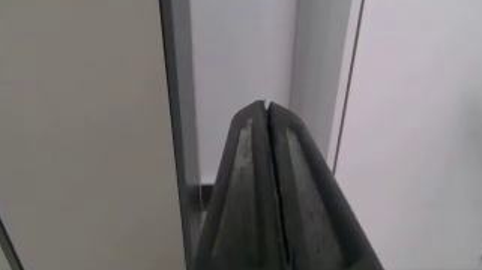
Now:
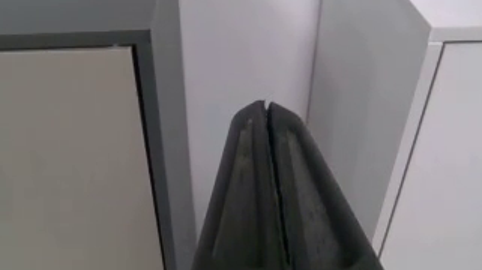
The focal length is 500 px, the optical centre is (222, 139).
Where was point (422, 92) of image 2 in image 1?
out of view
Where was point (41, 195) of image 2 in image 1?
out of view
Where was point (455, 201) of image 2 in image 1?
out of view
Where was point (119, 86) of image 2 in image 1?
out of view
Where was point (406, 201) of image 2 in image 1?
out of view
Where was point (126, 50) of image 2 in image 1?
out of view
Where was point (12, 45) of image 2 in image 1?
out of view
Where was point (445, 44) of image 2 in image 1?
out of view
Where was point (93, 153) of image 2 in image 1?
out of view
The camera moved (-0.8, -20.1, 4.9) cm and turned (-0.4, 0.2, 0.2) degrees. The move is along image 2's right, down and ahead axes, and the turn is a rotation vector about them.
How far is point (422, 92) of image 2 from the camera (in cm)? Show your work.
Match in image 1: out of view, so can't triangulate
Depth by eye ≈ 30.6 cm
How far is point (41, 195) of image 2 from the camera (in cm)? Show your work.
Match in image 1: out of view, so can't triangulate
Depth by eye ≈ 35.7 cm
